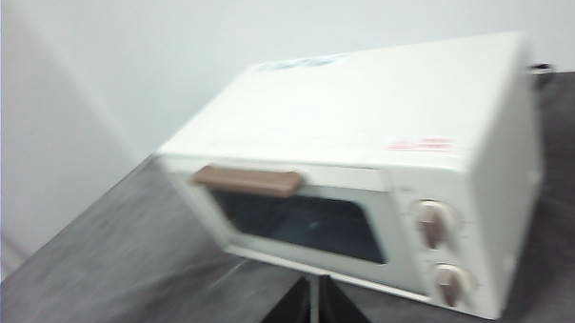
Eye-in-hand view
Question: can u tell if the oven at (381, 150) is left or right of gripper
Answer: right

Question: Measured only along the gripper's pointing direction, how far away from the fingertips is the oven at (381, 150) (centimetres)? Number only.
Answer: 21.9

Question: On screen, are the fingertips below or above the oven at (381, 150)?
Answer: below

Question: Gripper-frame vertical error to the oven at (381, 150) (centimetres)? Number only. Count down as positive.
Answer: 2.2

